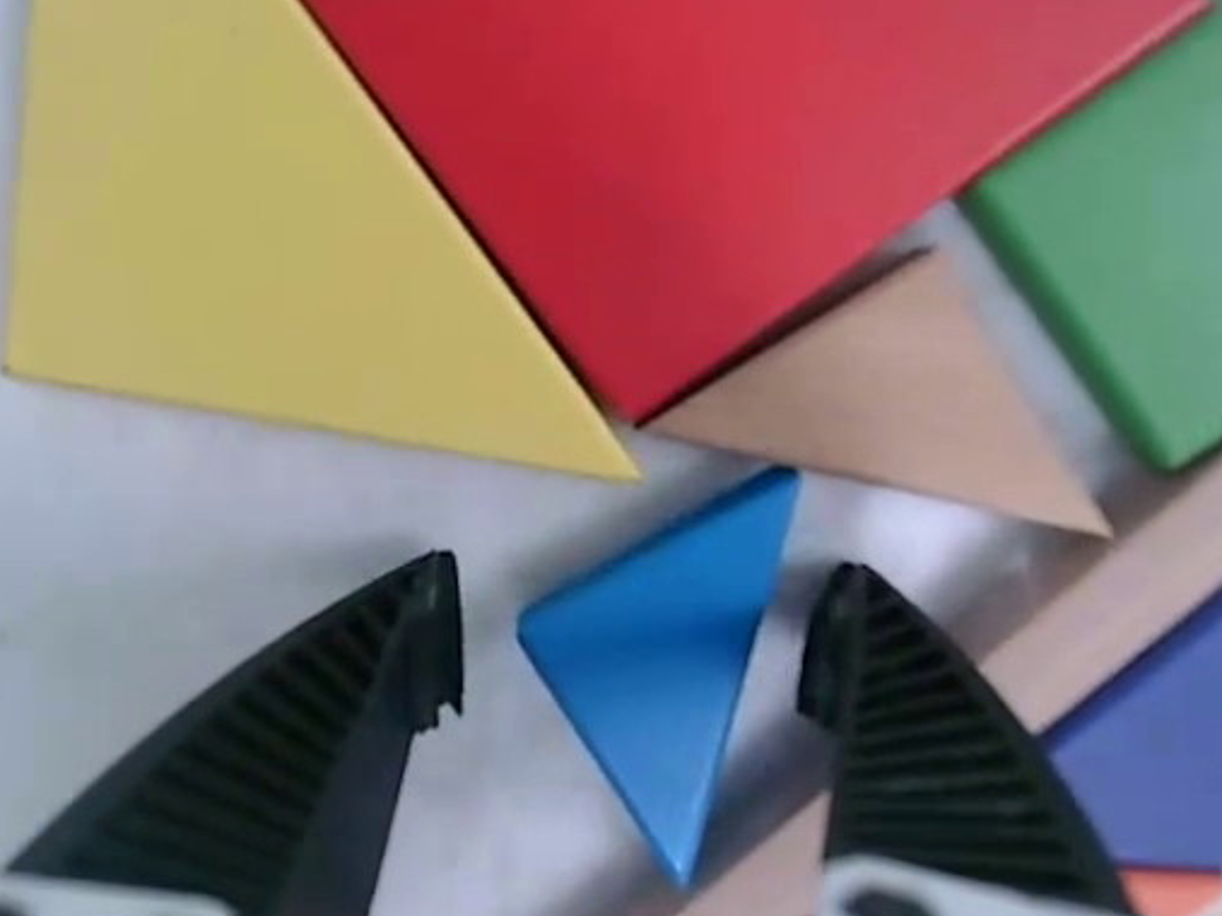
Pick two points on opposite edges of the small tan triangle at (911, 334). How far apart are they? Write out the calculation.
Real span ≈ 2.3 cm
Opposite edges: (877, 482), (931, 252)
Span in the image = √((931 - 877)² + (482 - 252)²) = 236 px
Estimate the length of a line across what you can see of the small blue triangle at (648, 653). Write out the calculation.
Real span ≈ 2.4 cm
Opposite edges: (519, 617), (742, 679)
Span in the image = √((742 - 519)² + (679 - 617)²) = 231 px
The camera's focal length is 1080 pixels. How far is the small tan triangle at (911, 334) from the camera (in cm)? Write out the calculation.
Depth = focal length × real span / span in the image = 1080 × 2.3 / 236 = 10.5 cm
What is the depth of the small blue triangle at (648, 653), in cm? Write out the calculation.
Depth = focal length × real span / span in the image = 1080 × 2.4 / 231 = 11.2 cm
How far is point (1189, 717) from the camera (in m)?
0.11
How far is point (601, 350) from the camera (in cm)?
10.8
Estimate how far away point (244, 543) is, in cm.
12.1
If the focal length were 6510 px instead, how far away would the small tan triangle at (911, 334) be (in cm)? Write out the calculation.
Depth = focal length × real span / span in the image = 6510 × 2.3 / 236 = 63.4 cm
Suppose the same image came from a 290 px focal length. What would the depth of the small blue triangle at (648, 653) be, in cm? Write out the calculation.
Depth = focal length × real span / span in the image = 290 × 2.4 / 231 = 3.0 cm
